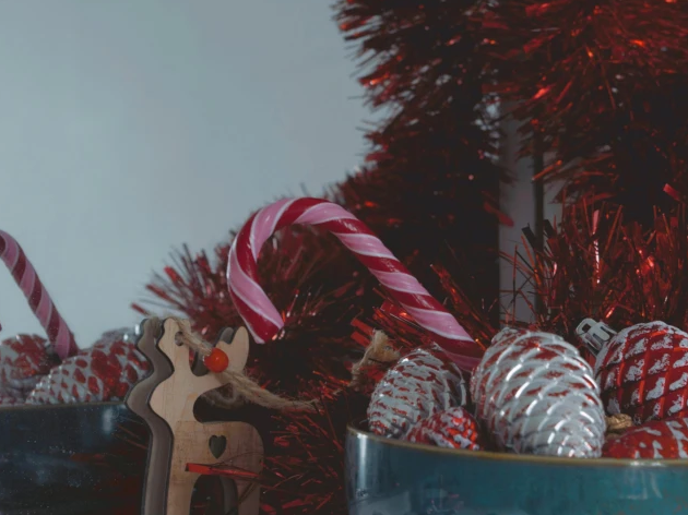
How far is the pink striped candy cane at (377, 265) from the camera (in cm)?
43.7
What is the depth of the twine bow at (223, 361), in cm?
44.7
